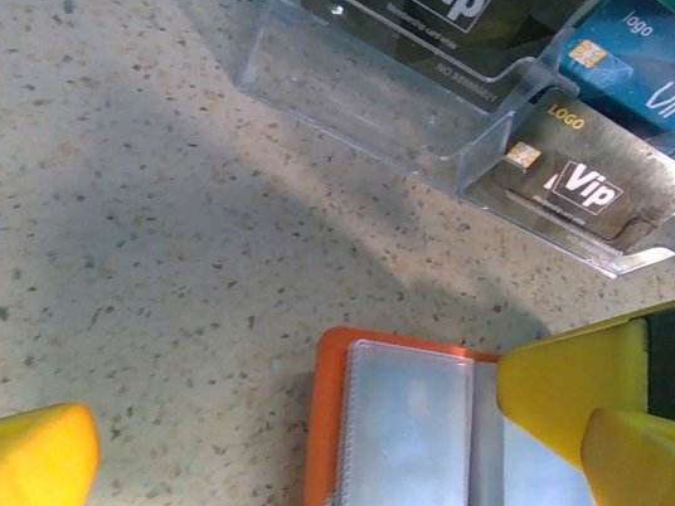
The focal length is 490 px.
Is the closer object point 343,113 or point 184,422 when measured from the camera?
point 184,422

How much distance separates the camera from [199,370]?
156mm

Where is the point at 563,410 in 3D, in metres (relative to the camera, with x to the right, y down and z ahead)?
(0.048, 0.034, 0.104)

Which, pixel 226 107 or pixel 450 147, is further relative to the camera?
pixel 450 147

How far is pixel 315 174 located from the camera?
0.616 ft

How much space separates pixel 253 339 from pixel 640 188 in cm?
17.0

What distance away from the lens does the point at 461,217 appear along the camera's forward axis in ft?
0.688

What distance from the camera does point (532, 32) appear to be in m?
0.173

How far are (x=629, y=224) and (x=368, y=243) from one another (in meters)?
0.123

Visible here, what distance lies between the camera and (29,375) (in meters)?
0.138

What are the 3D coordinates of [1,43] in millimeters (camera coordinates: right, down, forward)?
(-108, -67, 155)

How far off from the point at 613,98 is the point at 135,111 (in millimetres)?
180

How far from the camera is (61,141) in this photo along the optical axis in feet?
0.509

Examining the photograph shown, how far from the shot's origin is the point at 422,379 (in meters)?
0.162

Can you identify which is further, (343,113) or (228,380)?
(343,113)

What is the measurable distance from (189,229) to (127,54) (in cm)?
6.6

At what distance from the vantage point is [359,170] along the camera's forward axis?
19.5 centimetres
